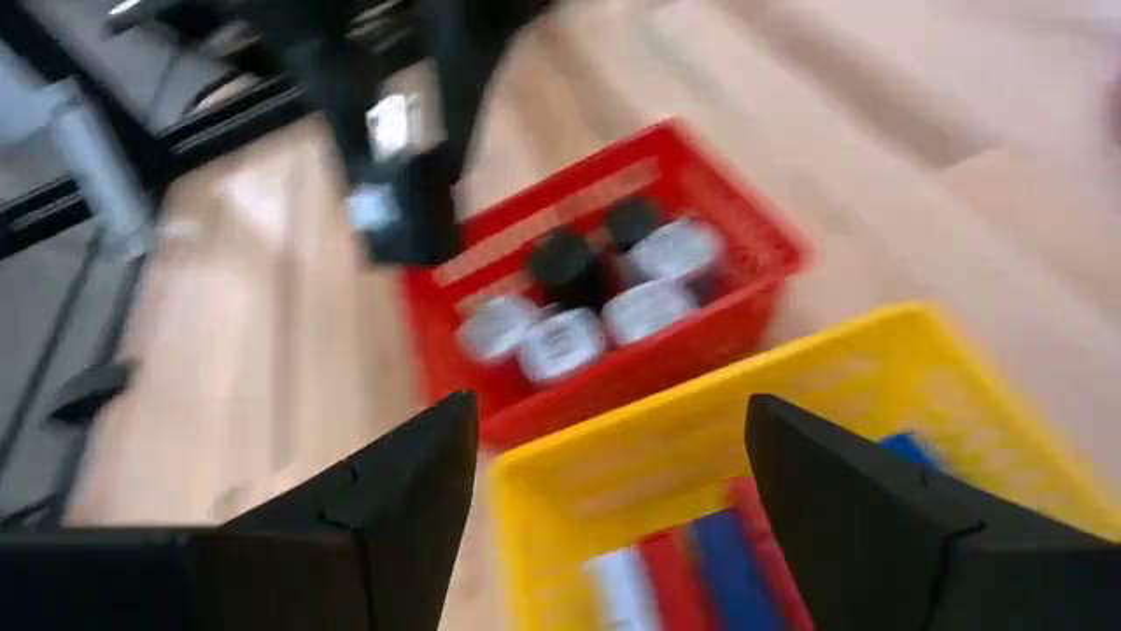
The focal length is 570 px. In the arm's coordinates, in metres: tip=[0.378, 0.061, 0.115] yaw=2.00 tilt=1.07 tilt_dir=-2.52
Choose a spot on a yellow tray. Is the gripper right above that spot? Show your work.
Yellow tray: at (841, 381)
Going straight down, the gripper lands at: (691, 553)
Gap right in the image: about 0.058 m
Gap up in the image: about 0.052 m
Image right, in the arm's axes = (cos(yaw), sin(yaw)) = (cos(2.00), sin(2.00)) = (-0.416, 0.909)
Image up, in the arm's axes = (-sin(yaw), cos(yaw)) = (-0.909, -0.416)
Move = gap right * image right + gap up * image up = 0.058 * (-0.416, 0.909) + 0.052 * (-0.909, -0.416) = (-0.071, 0.031) m
Target = tip + move = (0.378, 0.061) + (-0.071, 0.031) = (0.307, 0.092) m
Length of the move = sqrt((-0.071)^2 + 0.031^2) = 0.077 m
Lined up (within 0.02 m)? 0.077 >= 0.02, so no
